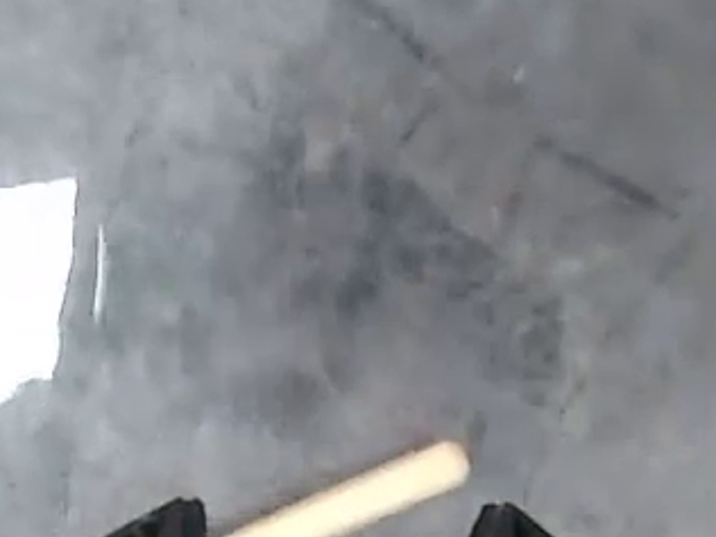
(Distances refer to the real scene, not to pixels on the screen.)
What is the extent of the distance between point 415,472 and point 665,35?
63 millimetres

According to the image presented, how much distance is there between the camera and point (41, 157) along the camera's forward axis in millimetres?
124

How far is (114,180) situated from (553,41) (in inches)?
2.15

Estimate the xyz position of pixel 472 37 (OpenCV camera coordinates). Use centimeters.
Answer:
(1.3, -2.7, 12.3)

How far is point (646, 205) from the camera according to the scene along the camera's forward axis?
13.1 centimetres

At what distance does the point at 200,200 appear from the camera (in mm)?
127

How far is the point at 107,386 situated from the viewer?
134mm

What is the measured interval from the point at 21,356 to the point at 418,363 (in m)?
0.053

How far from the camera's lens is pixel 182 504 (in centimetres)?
11.7

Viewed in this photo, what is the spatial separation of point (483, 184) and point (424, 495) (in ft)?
0.146

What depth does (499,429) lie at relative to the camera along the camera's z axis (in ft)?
0.459

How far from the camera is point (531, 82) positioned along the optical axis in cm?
12.5

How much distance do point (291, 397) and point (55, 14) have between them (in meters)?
0.056

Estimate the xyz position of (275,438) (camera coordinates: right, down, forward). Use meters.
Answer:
(-0.011, 0.023, 0.138)

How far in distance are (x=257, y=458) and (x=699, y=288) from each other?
2.45 inches

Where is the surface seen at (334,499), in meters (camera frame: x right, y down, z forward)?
(-0.003, 0.033, 0.142)

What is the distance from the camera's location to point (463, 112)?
12.6 centimetres

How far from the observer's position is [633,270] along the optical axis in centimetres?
13.3
